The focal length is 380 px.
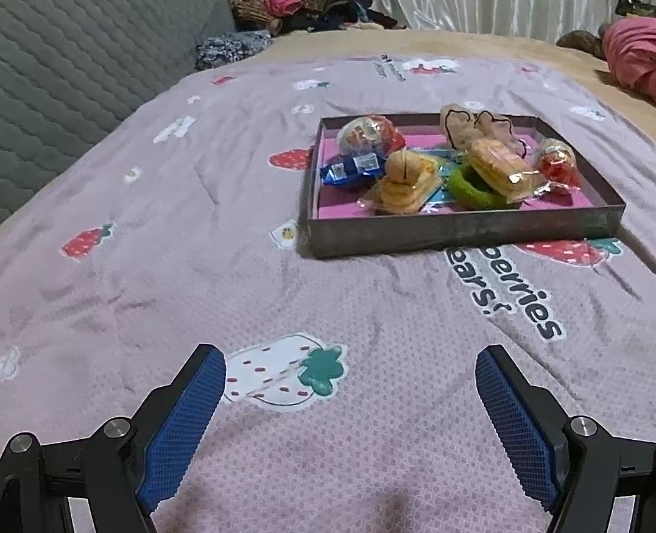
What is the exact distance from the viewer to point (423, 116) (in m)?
0.46

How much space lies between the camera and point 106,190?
415 millimetres

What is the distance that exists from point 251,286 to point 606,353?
25.7cm

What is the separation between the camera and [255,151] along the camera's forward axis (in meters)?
0.46

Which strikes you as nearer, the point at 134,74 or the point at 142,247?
the point at 142,247

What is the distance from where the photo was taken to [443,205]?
346 mm

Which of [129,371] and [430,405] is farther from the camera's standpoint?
[129,371]

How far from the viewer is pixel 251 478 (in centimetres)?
16.6

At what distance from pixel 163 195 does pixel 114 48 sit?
62.2cm

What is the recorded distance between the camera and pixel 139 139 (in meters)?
0.54

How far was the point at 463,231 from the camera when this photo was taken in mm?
299

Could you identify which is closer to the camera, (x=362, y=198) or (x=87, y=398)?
(x=87, y=398)

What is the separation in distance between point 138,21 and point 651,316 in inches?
46.41

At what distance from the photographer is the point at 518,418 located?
0.08 metres

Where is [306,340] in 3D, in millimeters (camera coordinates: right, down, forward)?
(-14, 47, 239)

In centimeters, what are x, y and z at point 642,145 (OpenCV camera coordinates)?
(51.2, -19.3, 43.0)

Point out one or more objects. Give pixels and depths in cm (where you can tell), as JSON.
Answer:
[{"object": "wrapped bun", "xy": [500, 163], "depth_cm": 30.9}, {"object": "green ring", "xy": [473, 190]}, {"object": "grey quilted headboard", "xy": [13, 62]}, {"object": "shallow dark tray", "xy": [457, 229], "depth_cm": 29.8}, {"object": "blue packet", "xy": [350, 166], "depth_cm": 35.8}]

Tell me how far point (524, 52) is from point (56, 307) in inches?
56.56
